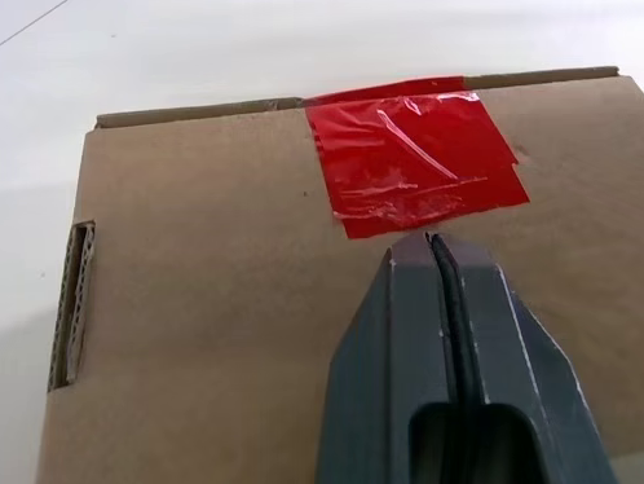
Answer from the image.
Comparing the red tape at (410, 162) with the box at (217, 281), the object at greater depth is the red tape.
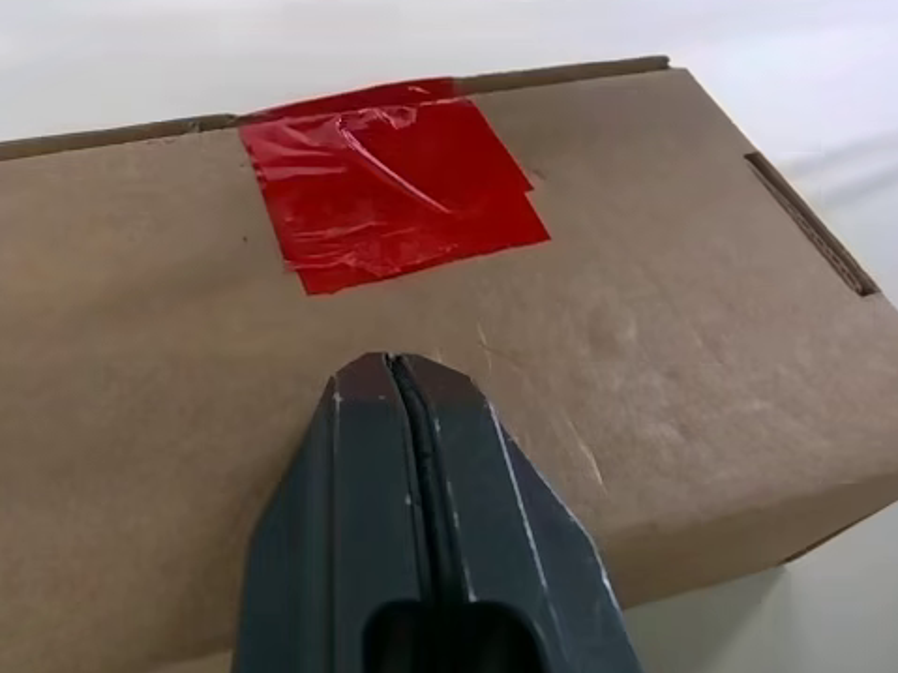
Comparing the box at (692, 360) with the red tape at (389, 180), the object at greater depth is the red tape.
